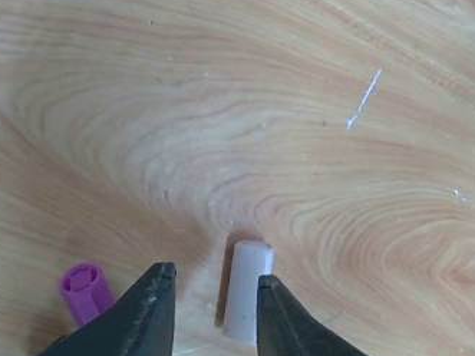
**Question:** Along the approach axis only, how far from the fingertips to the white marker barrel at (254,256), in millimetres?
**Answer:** Approximately 19 millimetres.

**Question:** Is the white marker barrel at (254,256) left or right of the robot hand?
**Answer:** Right.

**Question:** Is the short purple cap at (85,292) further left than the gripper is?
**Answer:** Yes.

